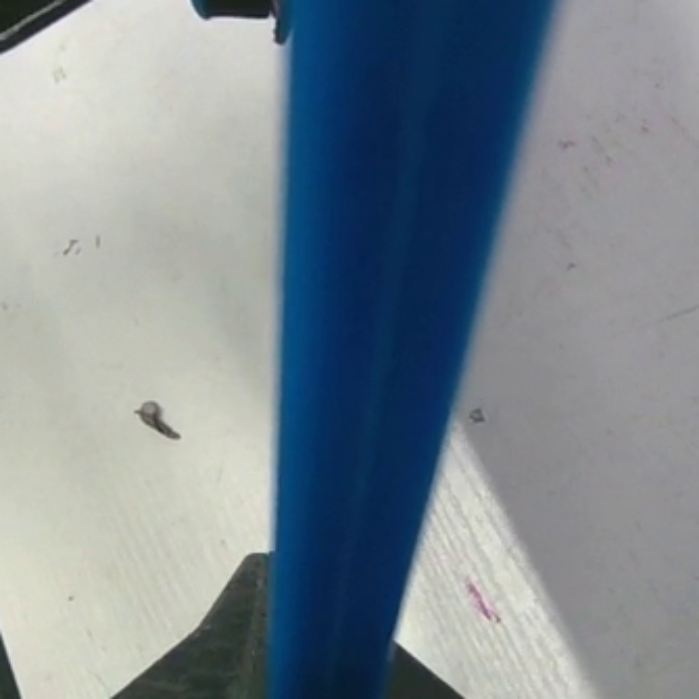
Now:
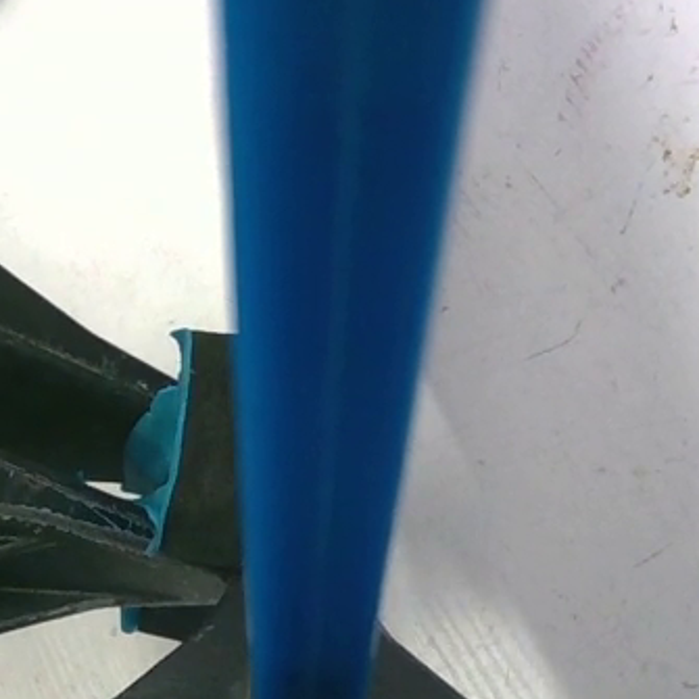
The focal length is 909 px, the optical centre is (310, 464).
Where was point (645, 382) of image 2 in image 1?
out of view
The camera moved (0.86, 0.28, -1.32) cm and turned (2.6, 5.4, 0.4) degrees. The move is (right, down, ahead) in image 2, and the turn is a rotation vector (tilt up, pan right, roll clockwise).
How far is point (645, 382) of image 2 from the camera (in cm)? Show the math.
Match in image 1: out of view, so can't triangulate
Estimated depth ~ 26.2 cm
